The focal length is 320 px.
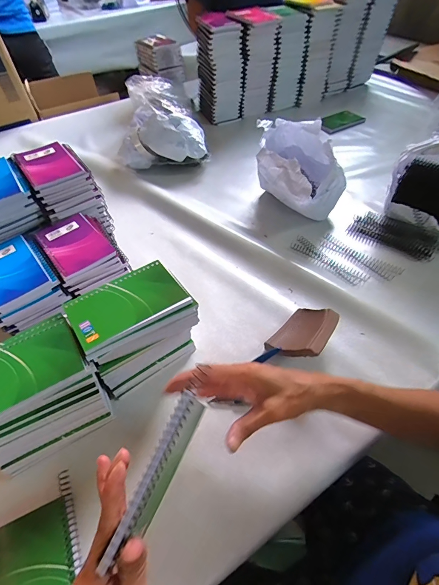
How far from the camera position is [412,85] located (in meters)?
1.11

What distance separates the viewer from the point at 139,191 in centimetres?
77.5

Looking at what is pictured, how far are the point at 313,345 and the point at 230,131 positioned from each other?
84.9 cm

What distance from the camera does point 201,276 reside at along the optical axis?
1.961 ft

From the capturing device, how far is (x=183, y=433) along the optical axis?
314 millimetres

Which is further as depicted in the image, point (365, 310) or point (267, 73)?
point (267, 73)

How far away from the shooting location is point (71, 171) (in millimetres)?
534

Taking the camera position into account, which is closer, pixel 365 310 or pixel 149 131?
pixel 365 310

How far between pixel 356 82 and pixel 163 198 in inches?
35.77

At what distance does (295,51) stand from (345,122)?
0.25m

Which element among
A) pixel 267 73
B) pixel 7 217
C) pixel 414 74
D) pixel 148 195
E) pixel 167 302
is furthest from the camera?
pixel 414 74

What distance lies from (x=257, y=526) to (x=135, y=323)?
256 millimetres

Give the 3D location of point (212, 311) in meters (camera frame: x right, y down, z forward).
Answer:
(-0.012, 0.032, 0.540)

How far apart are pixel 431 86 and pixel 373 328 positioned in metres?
1.05

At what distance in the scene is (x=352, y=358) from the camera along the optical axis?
473 millimetres

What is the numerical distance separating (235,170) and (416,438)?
0.68m

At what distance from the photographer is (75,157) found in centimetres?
56.5

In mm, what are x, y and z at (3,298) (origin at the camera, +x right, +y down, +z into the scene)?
(-290, 8, 436)

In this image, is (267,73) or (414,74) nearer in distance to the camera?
(267,73)

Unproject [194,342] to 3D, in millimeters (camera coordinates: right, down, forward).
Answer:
(-39, 77, 503)

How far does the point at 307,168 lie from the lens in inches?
29.16

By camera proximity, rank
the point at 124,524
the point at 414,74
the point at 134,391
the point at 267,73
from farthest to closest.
the point at 414,74 → the point at 267,73 → the point at 134,391 → the point at 124,524

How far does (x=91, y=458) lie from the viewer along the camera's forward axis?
0.41 meters
